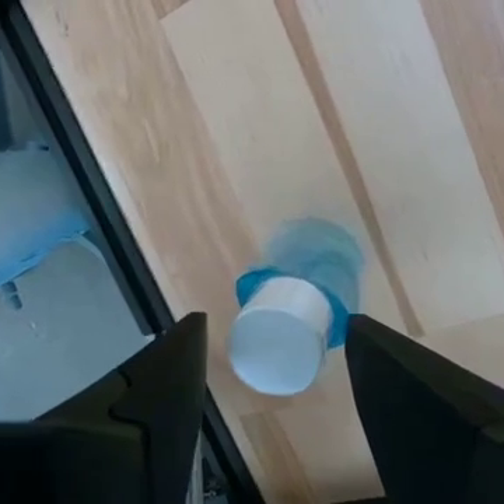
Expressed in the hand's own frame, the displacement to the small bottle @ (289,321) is 0.1 in right, 0.2 in up and 0.2 in back.
